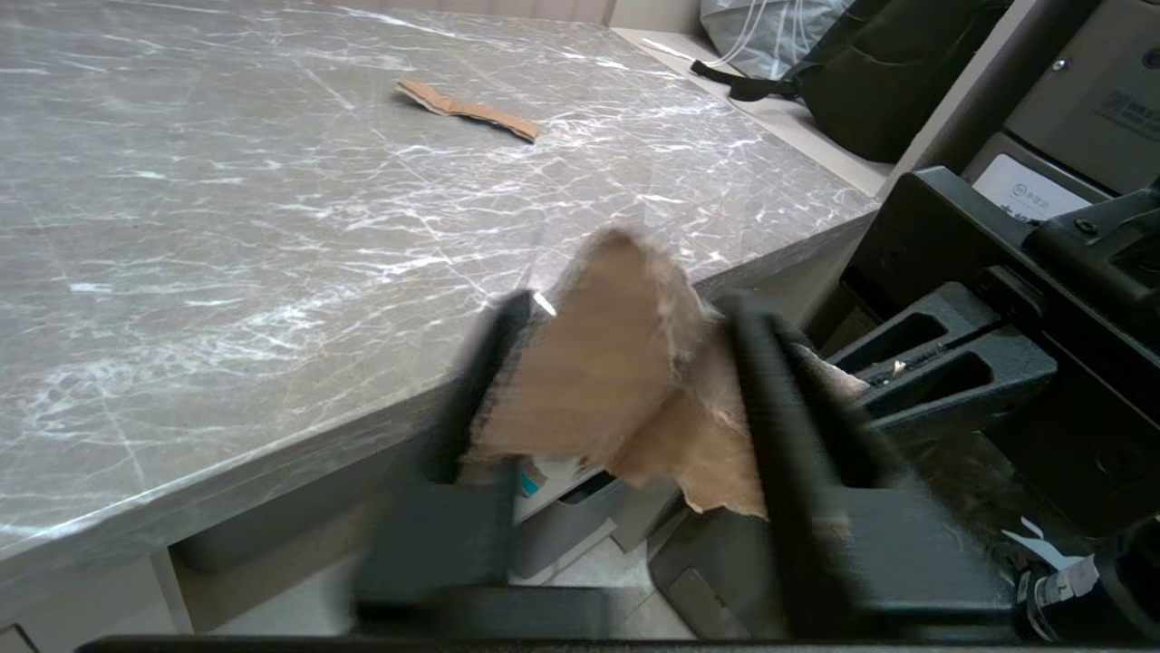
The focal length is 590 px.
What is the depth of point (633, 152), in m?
0.616
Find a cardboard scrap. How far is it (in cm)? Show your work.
Pixel: (440, 105)
Edge pixels: (398, 87), (536, 136)
Size in the image = √((536 − 398)² + (136 − 87)²) = 146 px
True size ≈ 13.7 cm
Depth = focal length × true size ÷ size in the image = 590 × 13.7 ÷ 146 = 55.4 cm
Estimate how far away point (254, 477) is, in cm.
25.8
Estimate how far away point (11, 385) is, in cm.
24.9
